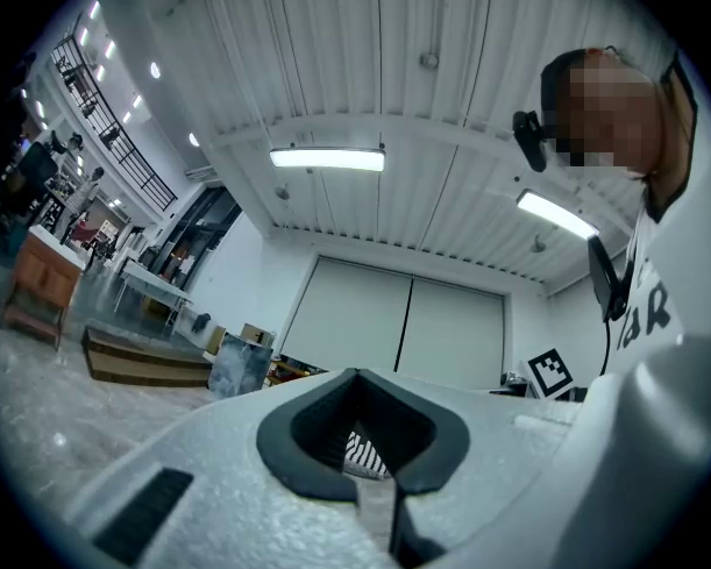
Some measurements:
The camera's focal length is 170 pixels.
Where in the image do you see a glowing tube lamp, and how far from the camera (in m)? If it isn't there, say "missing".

(326, 159), 1.4 m

